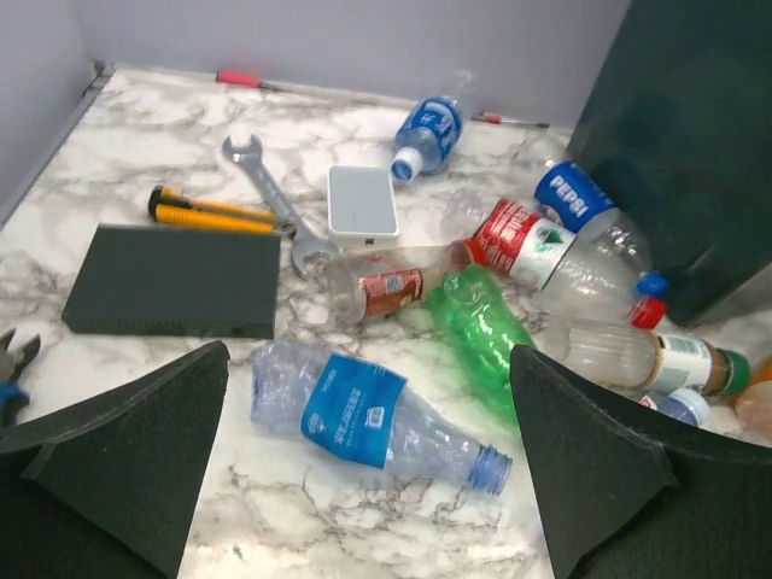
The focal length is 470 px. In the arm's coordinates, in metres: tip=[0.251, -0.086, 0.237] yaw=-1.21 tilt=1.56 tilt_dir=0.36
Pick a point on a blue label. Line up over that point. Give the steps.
Blue label: at (352, 403)
Where the gripper would land: (326, 527)
Offset right in the image ≈ 0.011 m
Offset up in the image ≈ 0.074 m
Image right, in the arm's axes = (cos(yaw), sin(yaw)) = (cos(-1.21), sin(-1.21)) = (0.353, -0.936)
Image up, in the arm's axes = (-sin(yaw), cos(yaw)) = (0.936, 0.353)
Move = offset right × image right + offset up × image up = 0.011 × (0.353, -0.936) + 0.074 × (0.936, 0.353) = (0.073, 0.016) m
New position = tip + move = (0.251, -0.086) + (0.073, 0.016) = (0.324, -0.070) m
Length of the move = √(0.073² + 0.016²) = 0.075 m
Lined up already (within 0.02 m)? 0.075 ≥ 0.02, so no
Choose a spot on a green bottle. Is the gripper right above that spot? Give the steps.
Green bottle: at (467, 306)
Where the gripper would land: (326, 527)
Offset right in the image ≈ 0.095 m
Offset up in the image ≈ 0.151 m
Image right, in the arm's axes = (cos(yaw), sin(yaw)) = (cos(-1.21), sin(-1.21)) = (0.353, -0.936)
Image up, in the arm's axes = (-sin(yaw), cos(yaw)) = (0.936, 0.353)
Move = offset right × image right + offset up × image up = 0.095 × (0.353, -0.936) + 0.151 × (0.936, 0.353) = (0.175, -0.036) m
New position = tip + move = (0.251, -0.086) + (0.175, -0.036) = (0.426, -0.122) m
Length of the move = √(0.175² + (-0.036)²) = 0.179 m
Lined up (within 0.02 m)? 0.179 ≥ 0.02, so no
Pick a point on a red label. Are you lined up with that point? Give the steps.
Red label: at (390, 292)
Where the gripper would land: (326, 527)
Offset right in the image ≈ 0.036 m
Offset up in the image ≈ 0.165 m
Image right, in the arm's axes = (cos(yaw), sin(yaw)) = (cos(-1.21), sin(-1.21)) = (0.353, -0.936)
Image up, in the arm's axes = (-sin(yaw), cos(yaw)) = (0.936, 0.353)
Move = offset right × image right + offset up × image up = 0.036 × (0.353, -0.936) + 0.165 × (0.936, 0.353) = (0.167, 0.025) m
New position = tip + move = (0.251, -0.086) + (0.167, 0.025) = (0.418, -0.061) m
Length of the move = √(0.167² + 0.025²) = 0.169 m
Lined up (within 0.02 m)? 0.169 ≥ 0.02, so no
